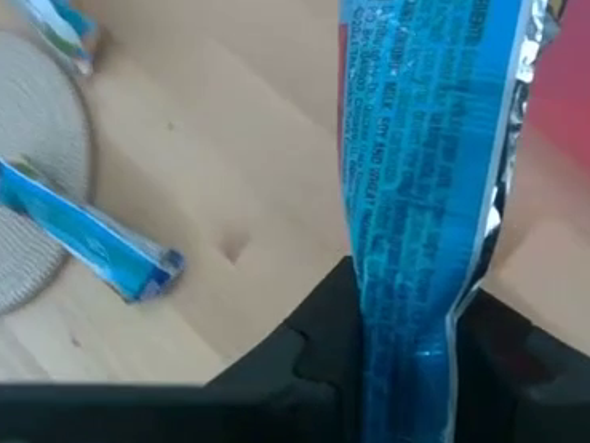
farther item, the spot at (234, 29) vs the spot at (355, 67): the spot at (234, 29)
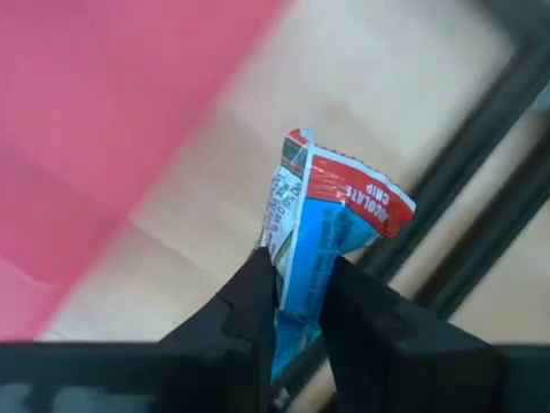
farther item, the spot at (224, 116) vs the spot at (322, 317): the spot at (224, 116)
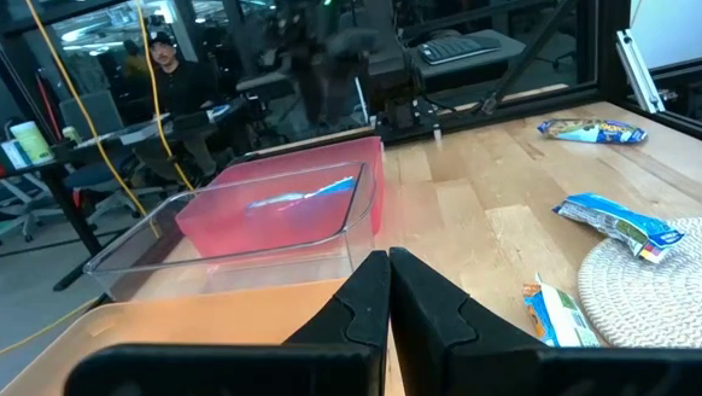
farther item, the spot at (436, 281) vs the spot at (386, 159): the spot at (386, 159)
